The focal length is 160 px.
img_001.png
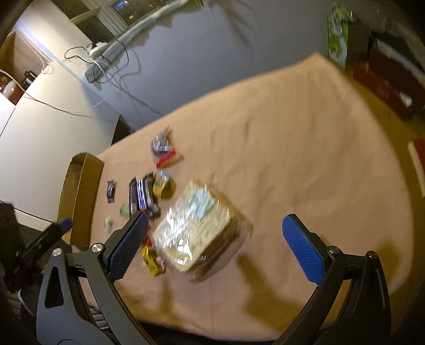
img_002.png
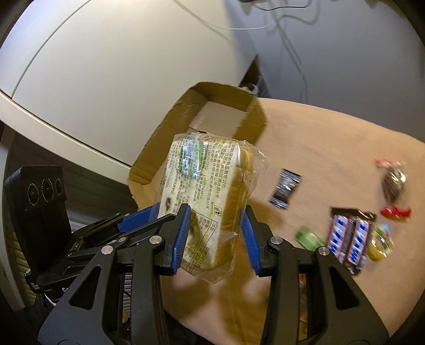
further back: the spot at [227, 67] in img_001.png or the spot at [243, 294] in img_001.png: the spot at [227, 67] in img_001.png
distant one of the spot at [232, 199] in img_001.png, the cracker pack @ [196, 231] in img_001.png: the spot at [232, 199] in img_001.png
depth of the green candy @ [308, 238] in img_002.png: 166 mm
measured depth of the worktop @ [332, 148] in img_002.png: 188 mm
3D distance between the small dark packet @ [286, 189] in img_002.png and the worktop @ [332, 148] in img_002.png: 93 mm
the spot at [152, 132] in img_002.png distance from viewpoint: 352 mm
